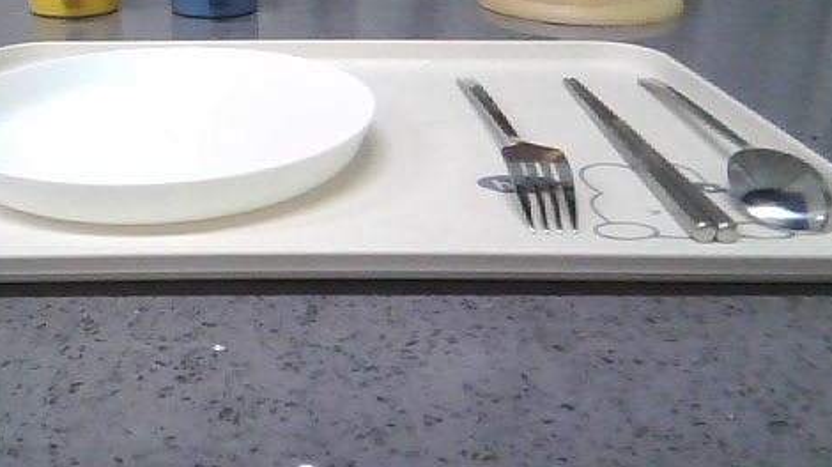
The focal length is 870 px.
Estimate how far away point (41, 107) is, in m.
0.420
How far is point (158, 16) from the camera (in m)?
0.781
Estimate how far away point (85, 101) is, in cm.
43.4
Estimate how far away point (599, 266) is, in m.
0.264
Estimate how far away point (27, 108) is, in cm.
41.4
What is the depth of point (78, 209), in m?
0.296
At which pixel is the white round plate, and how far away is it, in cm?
(25, 124), 40.8 cm
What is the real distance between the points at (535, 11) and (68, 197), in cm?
43.9
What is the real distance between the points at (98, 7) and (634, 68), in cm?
37.4
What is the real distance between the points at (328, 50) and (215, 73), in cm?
8.1
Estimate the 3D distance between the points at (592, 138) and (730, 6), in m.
0.479
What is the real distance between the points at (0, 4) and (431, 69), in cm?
45.7
